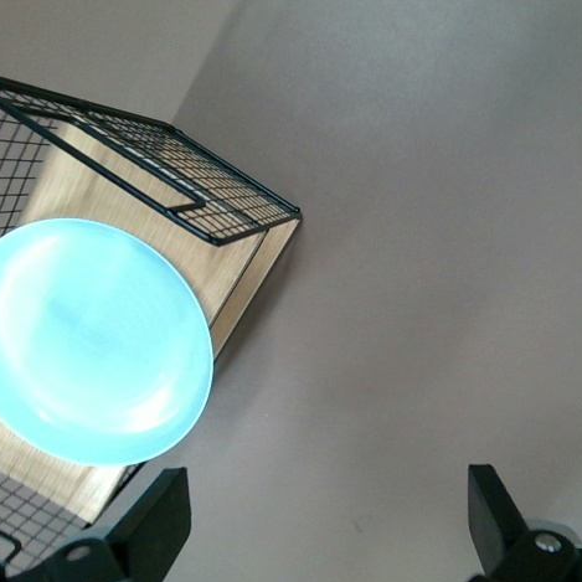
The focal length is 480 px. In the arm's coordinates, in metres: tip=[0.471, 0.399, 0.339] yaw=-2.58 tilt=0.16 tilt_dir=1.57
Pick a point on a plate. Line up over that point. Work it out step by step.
Plate: at (86, 340)
Going straight down, the gripper lands at: (374, 276)
Gap right in the picture ~ -0.199 m
Gap up in the picture ~ -0.013 m
Picture right, in the arm's axes = (cos(yaw), sin(yaw)) = (cos(-2.58), sin(-2.58)) = (-0.846, -0.533)
Picture up, in the arm's axes = (-sin(yaw), cos(yaw)) = (0.533, -0.846)
Move = gap right * picture right + gap up * picture up = -0.199 * (-0.846, -0.533) + (-0.013) * (0.533, -0.846) = (0.161, 0.117) m
New position = tip + move = (0.471, 0.399) + (0.161, 0.117) = (0.632, 0.516) m
Length of the move = sqrt(0.161**2 + 0.117**2) = 0.199 m
Lined up before moving (within 0.02 m)? 0.199 >= 0.02, so no
